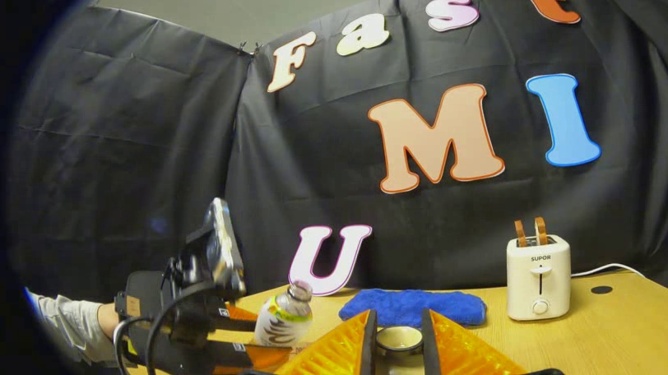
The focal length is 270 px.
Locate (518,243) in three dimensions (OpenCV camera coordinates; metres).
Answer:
(0.389, 0.139, 0.452)

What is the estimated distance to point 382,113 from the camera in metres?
0.830

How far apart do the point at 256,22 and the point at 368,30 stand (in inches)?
37.94

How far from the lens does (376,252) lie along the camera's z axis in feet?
2.692

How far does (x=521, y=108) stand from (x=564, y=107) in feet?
0.438

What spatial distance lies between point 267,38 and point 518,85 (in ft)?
5.580

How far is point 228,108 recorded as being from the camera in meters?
1.297

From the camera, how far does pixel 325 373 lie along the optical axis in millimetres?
77

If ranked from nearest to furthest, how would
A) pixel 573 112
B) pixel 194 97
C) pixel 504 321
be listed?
pixel 504 321 → pixel 573 112 → pixel 194 97

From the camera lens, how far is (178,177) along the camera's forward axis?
1.024m

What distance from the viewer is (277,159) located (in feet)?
3.548

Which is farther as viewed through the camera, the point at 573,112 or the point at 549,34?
the point at 549,34

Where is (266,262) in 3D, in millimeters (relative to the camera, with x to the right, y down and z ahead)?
(-300, 349, 1054)

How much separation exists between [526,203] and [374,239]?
0.481 m

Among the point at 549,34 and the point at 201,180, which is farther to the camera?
the point at 201,180

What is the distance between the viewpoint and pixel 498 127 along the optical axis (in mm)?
616

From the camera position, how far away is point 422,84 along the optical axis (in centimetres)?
78.4

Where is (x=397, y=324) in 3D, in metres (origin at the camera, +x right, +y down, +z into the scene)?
(0.117, 0.325, 0.471)

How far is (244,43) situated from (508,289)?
1.986m

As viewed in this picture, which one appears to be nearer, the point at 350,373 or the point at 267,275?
the point at 350,373

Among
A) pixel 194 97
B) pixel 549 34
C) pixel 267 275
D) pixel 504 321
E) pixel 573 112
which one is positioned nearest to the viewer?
pixel 504 321

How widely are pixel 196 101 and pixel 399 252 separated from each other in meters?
1.244

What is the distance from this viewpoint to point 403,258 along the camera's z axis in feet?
2.527
